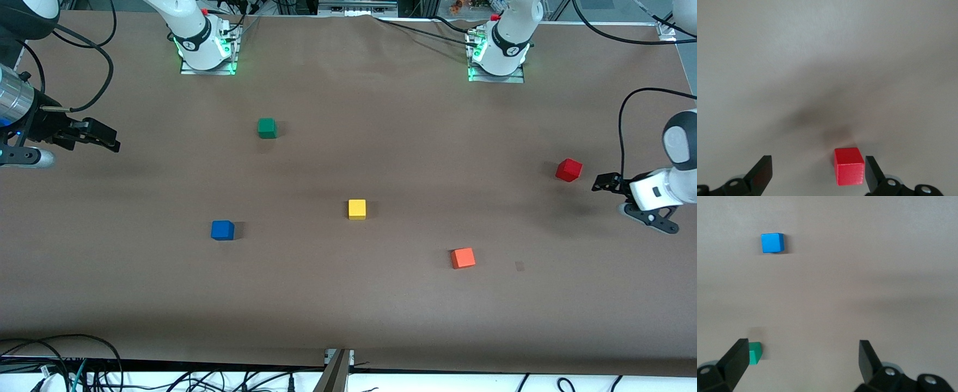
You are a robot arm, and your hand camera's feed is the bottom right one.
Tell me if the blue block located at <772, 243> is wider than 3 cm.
Yep.

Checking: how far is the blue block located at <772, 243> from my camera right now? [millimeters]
490 mm.

